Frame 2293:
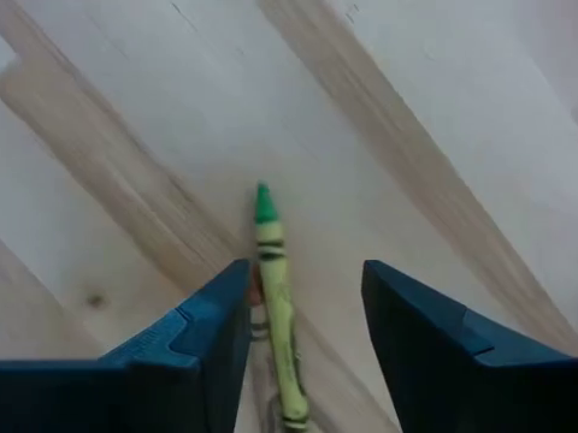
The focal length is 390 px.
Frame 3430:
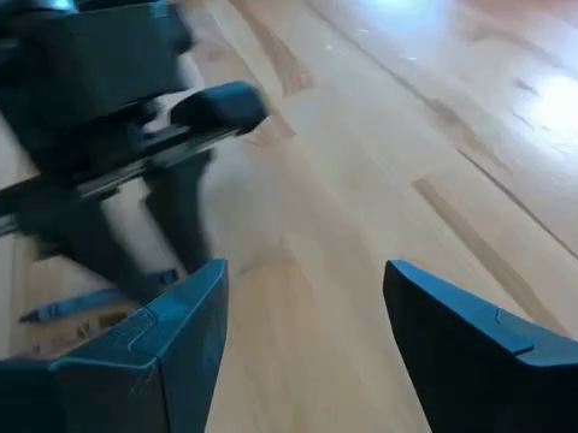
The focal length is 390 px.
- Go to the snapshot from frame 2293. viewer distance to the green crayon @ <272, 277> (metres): 0.129
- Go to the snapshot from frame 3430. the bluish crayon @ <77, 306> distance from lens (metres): 0.222
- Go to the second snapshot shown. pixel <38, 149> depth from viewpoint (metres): 0.166
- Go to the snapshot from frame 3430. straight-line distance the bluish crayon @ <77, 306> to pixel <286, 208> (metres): 0.135
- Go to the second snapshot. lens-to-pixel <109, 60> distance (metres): 0.133
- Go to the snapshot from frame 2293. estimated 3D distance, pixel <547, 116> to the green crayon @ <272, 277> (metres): 0.109
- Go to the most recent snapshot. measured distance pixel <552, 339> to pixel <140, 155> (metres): 0.175
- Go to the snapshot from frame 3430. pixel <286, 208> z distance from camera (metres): 0.252
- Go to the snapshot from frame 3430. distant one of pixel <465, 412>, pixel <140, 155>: pixel <140, 155>
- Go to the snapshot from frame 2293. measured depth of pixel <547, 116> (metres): 0.135
